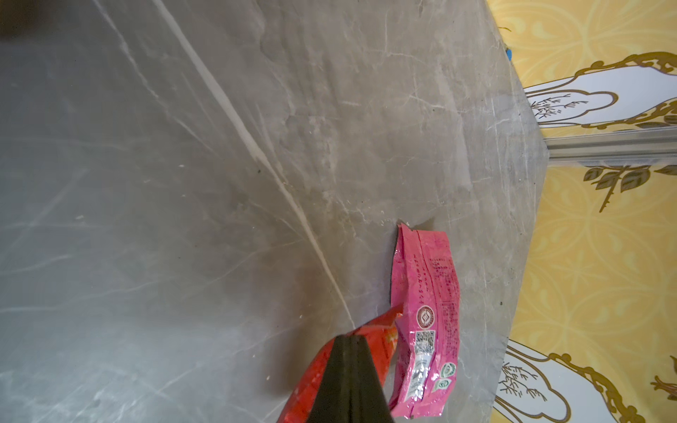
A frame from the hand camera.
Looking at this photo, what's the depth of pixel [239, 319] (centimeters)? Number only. 12.2
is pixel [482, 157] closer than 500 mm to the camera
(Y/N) Y
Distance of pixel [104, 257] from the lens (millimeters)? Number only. 88
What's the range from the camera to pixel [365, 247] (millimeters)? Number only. 172
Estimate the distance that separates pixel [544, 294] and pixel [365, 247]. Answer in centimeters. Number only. 45.9
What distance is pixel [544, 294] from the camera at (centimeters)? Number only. 44.0
